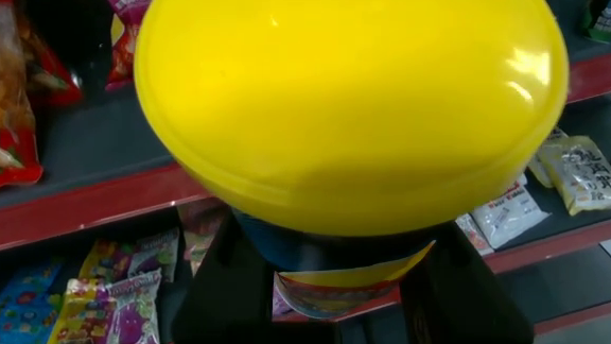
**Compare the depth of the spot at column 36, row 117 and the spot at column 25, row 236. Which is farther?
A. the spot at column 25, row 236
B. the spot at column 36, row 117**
B

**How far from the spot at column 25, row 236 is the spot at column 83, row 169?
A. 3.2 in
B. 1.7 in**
A

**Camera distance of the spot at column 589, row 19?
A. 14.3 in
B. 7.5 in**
A

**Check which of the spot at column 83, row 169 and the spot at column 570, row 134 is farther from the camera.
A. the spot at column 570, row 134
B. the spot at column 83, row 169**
A

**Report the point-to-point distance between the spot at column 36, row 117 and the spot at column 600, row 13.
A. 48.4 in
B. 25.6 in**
B

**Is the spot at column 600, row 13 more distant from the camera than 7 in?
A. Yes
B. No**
A

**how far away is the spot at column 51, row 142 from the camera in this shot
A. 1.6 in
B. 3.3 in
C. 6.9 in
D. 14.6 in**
D

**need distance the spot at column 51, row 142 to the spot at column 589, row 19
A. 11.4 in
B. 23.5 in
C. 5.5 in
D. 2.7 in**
B

